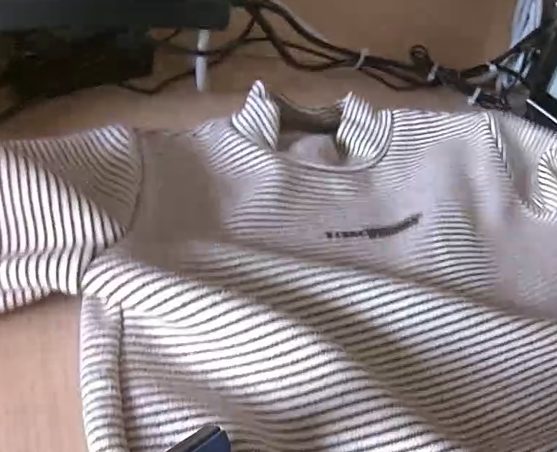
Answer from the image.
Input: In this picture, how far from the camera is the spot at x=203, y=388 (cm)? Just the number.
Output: 18.3
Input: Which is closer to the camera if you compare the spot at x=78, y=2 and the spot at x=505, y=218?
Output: spot at x=78, y=2
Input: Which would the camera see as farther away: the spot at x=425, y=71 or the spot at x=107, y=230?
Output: spot at x=425, y=71
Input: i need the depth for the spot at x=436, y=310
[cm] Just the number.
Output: 21.1
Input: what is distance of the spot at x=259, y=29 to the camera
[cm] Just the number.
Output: 41.9
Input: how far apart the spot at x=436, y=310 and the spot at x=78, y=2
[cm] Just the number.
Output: 21.0
